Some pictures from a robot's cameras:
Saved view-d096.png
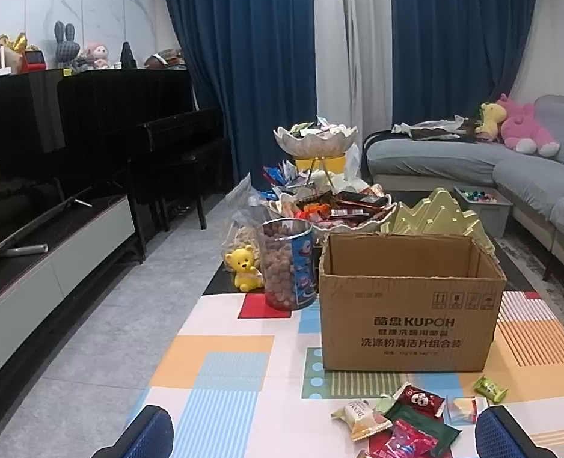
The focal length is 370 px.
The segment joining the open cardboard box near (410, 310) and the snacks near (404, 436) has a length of 15.5 centimeters.
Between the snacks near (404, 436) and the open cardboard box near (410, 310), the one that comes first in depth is the snacks.
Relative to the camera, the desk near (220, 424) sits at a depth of 41.8 centimeters.
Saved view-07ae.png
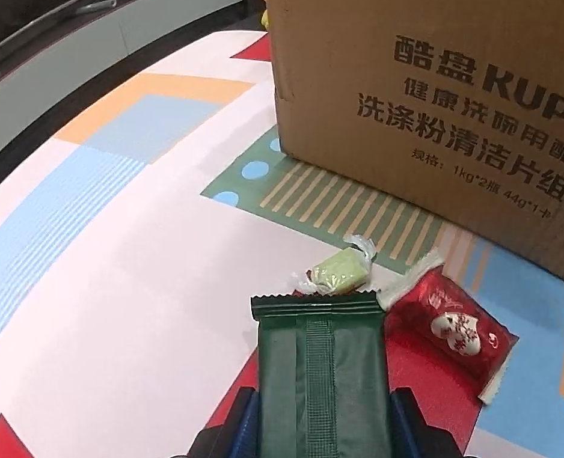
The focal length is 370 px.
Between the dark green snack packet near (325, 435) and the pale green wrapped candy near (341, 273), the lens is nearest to the dark green snack packet.
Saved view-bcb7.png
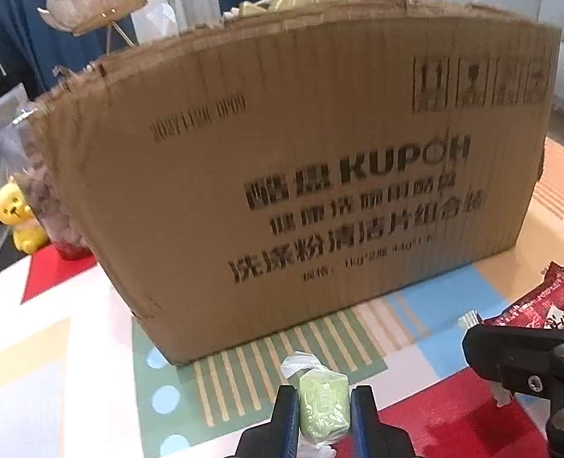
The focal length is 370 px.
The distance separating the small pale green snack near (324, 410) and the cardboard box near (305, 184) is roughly 8.4 centimeters.
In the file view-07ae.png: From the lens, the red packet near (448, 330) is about 13.0 centimeters away.
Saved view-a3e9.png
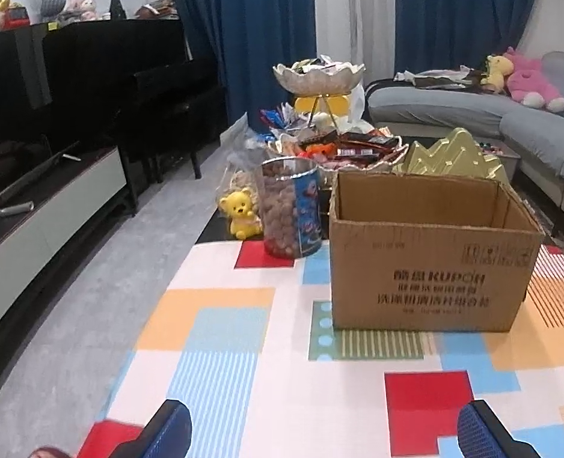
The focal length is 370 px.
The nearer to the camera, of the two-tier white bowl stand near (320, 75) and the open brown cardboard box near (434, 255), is the open brown cardboard box.
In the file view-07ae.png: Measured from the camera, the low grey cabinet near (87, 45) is 100.8 centimeters away.
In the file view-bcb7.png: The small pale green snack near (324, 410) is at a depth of 10.7 centimeters.
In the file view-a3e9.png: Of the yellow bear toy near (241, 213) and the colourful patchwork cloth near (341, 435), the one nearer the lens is the colourful patchwork cloth.
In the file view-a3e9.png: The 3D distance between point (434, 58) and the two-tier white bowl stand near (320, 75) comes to 229.3 centimeters.
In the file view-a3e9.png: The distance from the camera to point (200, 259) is 62.2 centimeters.
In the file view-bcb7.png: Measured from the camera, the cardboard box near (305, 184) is 14.6 centimeters away.
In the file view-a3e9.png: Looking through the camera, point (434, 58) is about 244.8 centimeters away.
